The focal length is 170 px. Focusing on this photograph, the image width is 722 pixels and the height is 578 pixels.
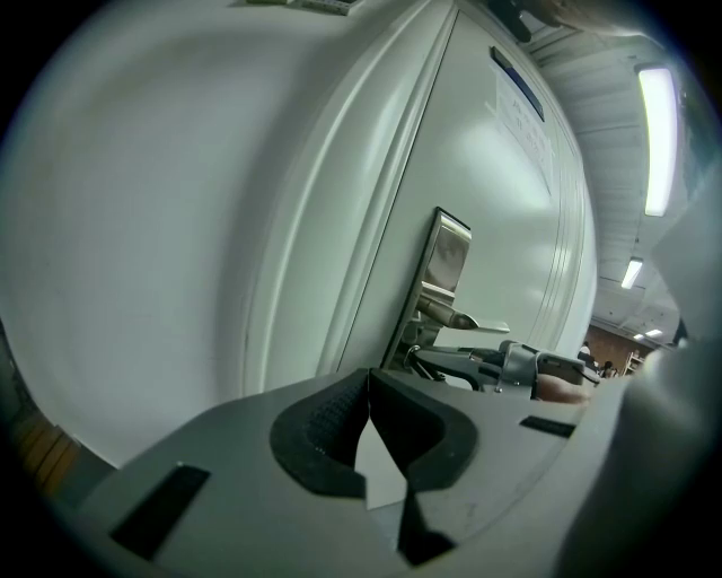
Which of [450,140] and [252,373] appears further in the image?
[450,140]

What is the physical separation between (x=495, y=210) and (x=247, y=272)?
0.375 metres

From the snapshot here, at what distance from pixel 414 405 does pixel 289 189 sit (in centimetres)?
17.5

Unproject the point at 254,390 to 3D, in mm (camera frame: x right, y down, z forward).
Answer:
(-125, 117, 156)

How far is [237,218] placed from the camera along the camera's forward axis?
133 mm

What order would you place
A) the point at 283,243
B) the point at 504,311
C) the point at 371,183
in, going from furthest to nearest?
the point at 504,311 → the point at 371,183 → the point at 283,243

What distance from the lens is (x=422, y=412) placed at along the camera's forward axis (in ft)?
0.199

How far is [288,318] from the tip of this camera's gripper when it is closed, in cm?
9.9

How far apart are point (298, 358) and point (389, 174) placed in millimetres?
232

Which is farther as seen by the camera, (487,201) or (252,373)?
(487,201)

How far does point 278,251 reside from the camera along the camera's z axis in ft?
0.453

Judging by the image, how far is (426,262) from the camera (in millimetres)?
205

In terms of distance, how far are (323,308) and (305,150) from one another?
6.03 inches

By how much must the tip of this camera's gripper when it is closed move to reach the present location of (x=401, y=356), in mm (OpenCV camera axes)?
(42, 42, 112)

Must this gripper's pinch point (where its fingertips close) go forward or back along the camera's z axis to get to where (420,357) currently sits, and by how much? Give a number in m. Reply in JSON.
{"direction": "forward", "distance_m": 0.085}

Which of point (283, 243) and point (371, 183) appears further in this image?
point (371, 183)

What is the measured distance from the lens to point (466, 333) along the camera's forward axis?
27.4 cm

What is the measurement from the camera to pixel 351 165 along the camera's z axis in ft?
0.480

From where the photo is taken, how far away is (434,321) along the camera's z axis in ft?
0.730

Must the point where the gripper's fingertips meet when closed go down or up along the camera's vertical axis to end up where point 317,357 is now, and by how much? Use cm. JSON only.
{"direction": "down", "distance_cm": 2.9}

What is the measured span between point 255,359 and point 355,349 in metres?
0.118

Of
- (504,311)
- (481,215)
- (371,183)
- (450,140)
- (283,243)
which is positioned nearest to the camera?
(283,243)

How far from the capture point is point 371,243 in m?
0.185

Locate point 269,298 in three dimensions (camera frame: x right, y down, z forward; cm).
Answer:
(-8.8, 1.1, 14.4)

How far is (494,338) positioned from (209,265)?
1.625 feet

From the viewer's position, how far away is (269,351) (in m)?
0.156

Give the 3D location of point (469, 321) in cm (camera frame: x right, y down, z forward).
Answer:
(12.0, 3.9, 17.4)
